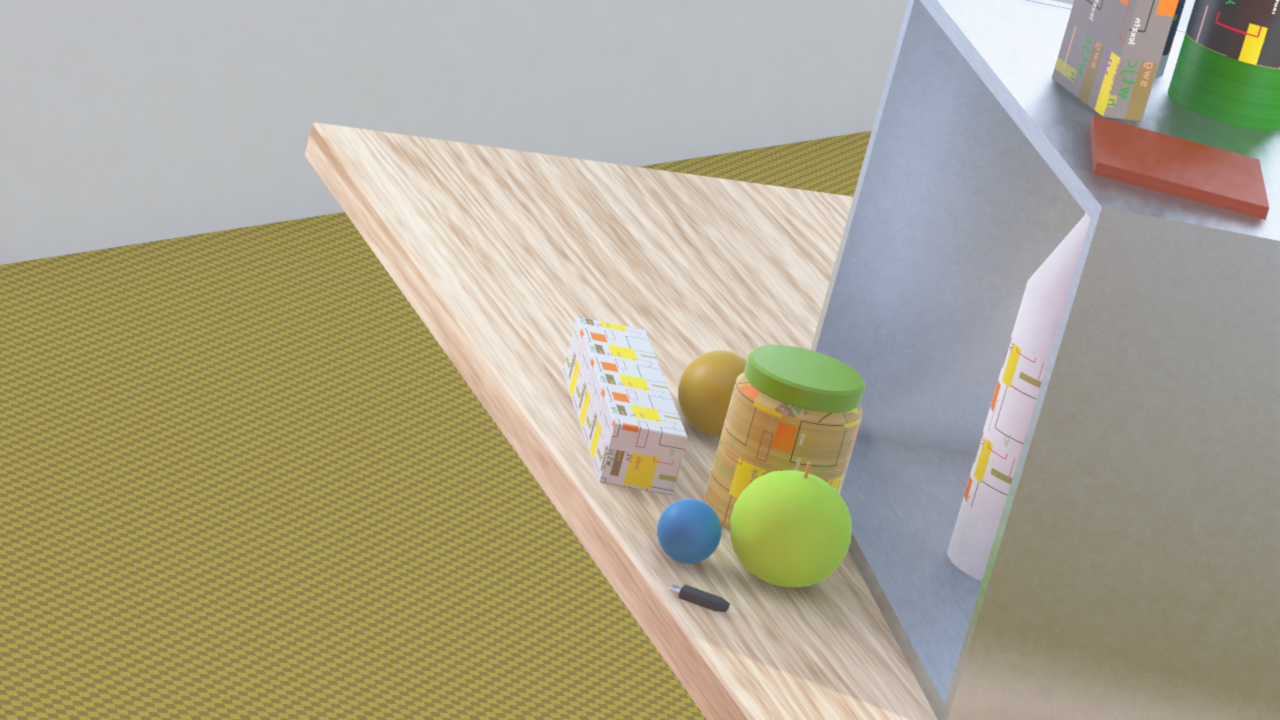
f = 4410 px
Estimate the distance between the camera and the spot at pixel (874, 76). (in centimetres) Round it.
Around 724 centimeters.
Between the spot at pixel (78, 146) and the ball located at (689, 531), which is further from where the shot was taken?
The spot at pixel (78, 146).
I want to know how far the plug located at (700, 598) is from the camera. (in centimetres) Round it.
Around 264 centimeters.
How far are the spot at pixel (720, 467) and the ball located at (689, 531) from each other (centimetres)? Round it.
Around 10 centimeters.
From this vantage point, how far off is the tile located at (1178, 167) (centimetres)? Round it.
Around 255 centimeters.
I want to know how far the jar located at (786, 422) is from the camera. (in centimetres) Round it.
Around 274 centimeters.
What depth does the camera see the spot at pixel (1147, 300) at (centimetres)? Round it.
Around 248 centimeters.
